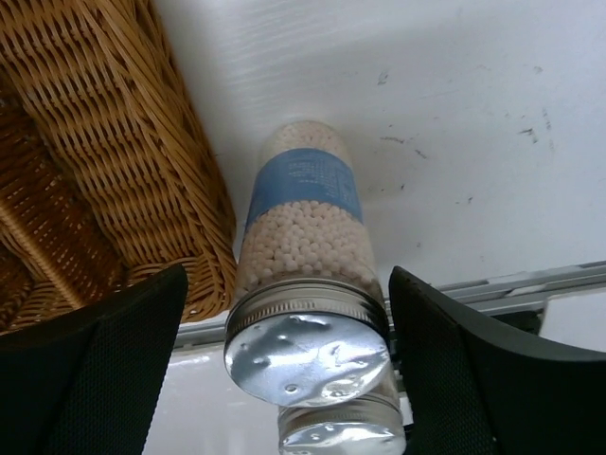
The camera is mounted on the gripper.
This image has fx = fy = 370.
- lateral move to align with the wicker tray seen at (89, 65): Left: 11.0 centimeters.
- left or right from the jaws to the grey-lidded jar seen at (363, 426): Right.
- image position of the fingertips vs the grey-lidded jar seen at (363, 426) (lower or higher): Higher.
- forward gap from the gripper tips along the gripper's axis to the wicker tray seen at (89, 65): 11.2 centimeters.
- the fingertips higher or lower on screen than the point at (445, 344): Higher.
